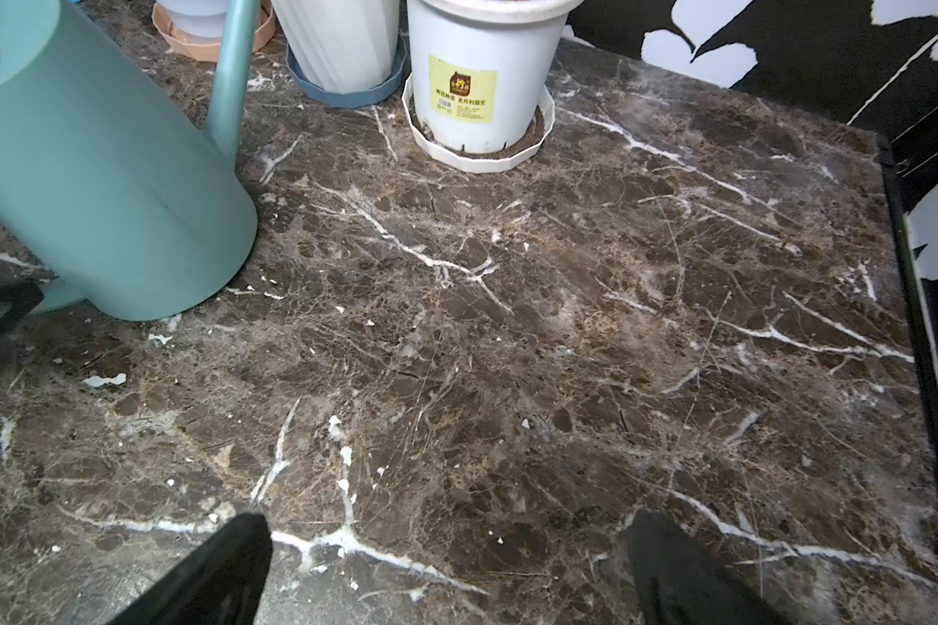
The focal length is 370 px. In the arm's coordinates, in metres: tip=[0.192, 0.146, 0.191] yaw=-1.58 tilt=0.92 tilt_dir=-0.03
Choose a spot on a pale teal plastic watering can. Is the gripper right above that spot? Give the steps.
Pale teal plastic watering can: at (74, 147)
Spot straight below the gripper: (436, 516)
Gap right in the picture ≈ -0.208 m
Gap up in the picture ≈ 0.171 m
Picture right, in the arm's axes = (cos(yaw), sin(yaw)) = (cos(-1.58), sin(-1.58)) = (-0.009, -1.000)
Picture up, in the arm's axes = (-sin(yaw), cos(yaw)) = (1.000, -0.009)
Move = gap right × picture right + gap up × picture up = -0.208 × (-0.009, -1.000) + 0.171 × (1.000, -0.009) = (0.173, 0.206) m
New position = tip + move = (0.192, 0.146) + (0.173, 0.206) = (0.365, 0.352) m
Length of the move = √(0.173² + 0.206²) = 0.269 m
Lined up (within 0.02 m)? 0.269 ≥ 0.02, so no
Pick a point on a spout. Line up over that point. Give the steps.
Spout: at (229, 122)
Spot straight below the gripper: (436, 516)
Gap right in the picture ≈ -0.171 m
Gap up in the picture ≈ 0.261 m
Picture right, in the arm's axes = (cos(yaw), sin(yaw)) = (cos(-1.58), sin(-1.58)) = (-0.009, -1.000)
Picture up, in the arm's axes = (-sin(yaw), cos(yaw)) = (1.000, -0.009)
Move = gap right × picture right + gap up × picture up = -0.171 × (-0.009, -1.000) + 0.261 × (1.000, -0.009) = (0.263, 0.169) m
New position = tip + move = (0.192, 0.146) + (0.263, 0.169) = (0.455, 0.315) m
Length of the move = √(0.263² + 0.169²) = 0.313 m
Lined up to begin with (within 0.02 m)? 0.313 ≥ 0.02, so no
